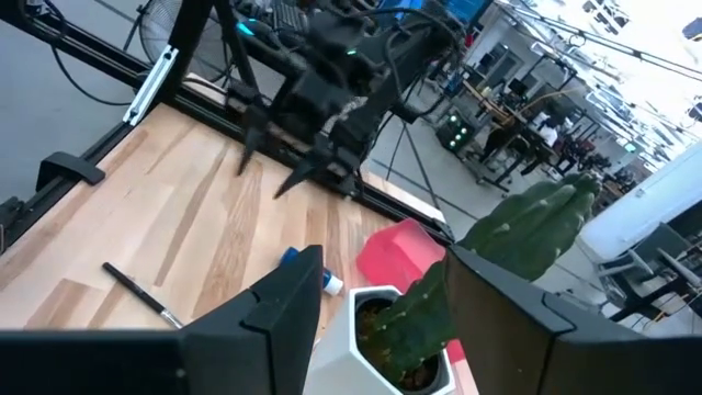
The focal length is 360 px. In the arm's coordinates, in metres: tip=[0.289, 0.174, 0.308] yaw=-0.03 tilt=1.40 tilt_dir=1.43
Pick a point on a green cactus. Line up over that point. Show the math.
Green cactus: pixel (522, 236)
Going straight down, the gripper lands: below the image
Offset right in the image: about 0.162 m
Offset up in the image: about 0.140 m
Image right, in the arm's axes = (cos(yaw), sin(yaw)) = (cos(-0.03), sin(-0.03)) = (1.000, -0.030)
Image up, in the arm's axes = (-sin(yaw), cos(yaw)) = (0.030, 1.000)
Move = offset right * image right + offset up * image up = 0.162 * (1.000, -0.030) + 0.140 * (0.030, 1.000) = (0.166, 0.135) m
Target = tip + move = (0.289, 0.174) + (0.166, 0.135) = (0.455, 0.309) m
Length of the move = sqrt(0.166^2 + 0.135^2) = 0.214 m
Lined up before the move (within 0.02 m)? 0.214 >= 0.02, so no
